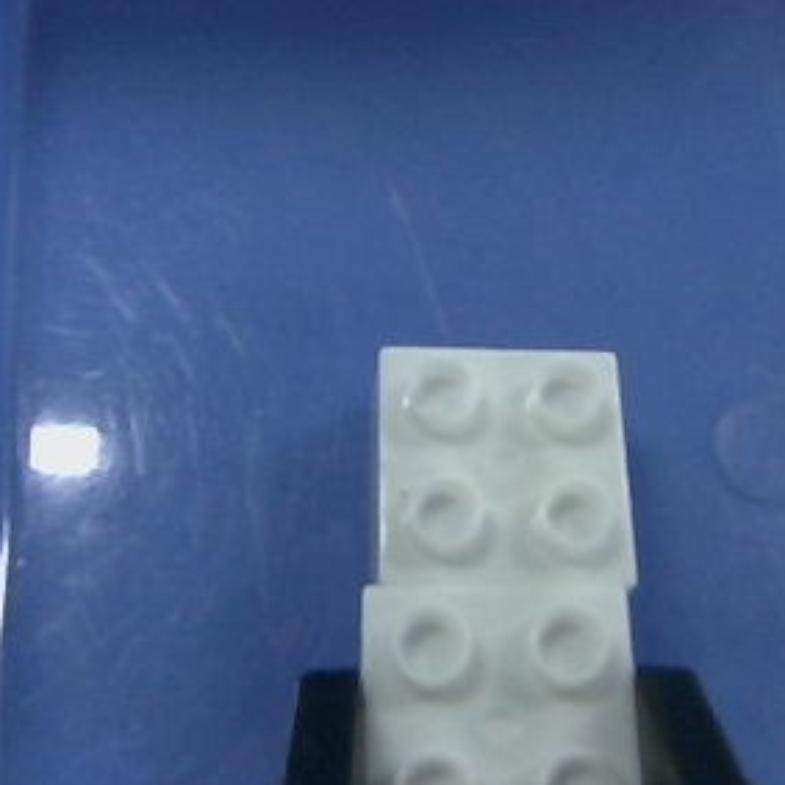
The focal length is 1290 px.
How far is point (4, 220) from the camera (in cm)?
20.0
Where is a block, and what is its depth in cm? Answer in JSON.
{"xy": [503, 492], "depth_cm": 16.3}
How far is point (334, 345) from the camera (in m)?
0.194
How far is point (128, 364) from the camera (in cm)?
19.1
